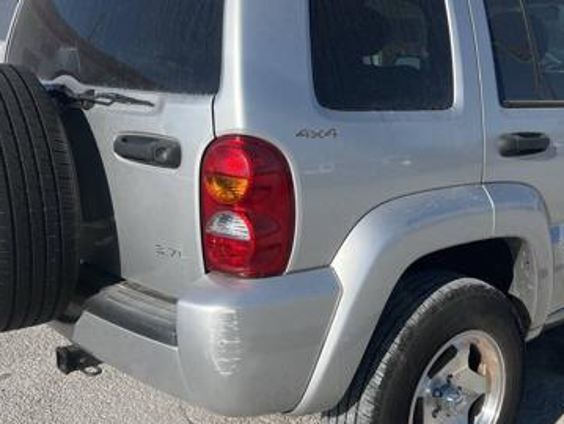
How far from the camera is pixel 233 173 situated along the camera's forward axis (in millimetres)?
2044

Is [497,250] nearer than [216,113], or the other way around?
[216,113]

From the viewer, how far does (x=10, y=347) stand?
4.16 metres

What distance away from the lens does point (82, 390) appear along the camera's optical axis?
3691 mm

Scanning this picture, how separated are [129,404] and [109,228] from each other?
1.30 metres

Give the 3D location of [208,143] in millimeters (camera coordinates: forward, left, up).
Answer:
(2090, 197, 184)

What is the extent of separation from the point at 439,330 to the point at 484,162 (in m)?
0.59

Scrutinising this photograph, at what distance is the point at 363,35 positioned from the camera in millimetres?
2324

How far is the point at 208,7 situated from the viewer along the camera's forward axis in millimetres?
2190

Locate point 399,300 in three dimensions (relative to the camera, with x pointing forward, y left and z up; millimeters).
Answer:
(2439, -380, -286)

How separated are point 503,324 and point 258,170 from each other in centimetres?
118

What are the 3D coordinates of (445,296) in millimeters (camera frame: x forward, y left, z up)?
(2463, -535, -276)

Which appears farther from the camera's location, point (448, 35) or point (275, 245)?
point (448, 35)

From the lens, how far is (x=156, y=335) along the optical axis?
7.43 feet

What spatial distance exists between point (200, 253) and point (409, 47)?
3.11ft

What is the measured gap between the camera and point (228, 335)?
205 centimetres

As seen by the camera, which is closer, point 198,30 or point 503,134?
point 198,30

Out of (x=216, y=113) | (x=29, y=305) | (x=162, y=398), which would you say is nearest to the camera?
(x=216, y=113)

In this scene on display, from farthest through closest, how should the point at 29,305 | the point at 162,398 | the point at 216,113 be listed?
the point at 162,398 → the point at 29,305 → the point at 216,113

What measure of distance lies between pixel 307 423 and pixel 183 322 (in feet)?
4.62

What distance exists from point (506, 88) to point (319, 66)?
0.84 meters

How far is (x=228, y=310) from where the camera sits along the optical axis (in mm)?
2041

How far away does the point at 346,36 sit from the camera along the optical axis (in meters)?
2.28
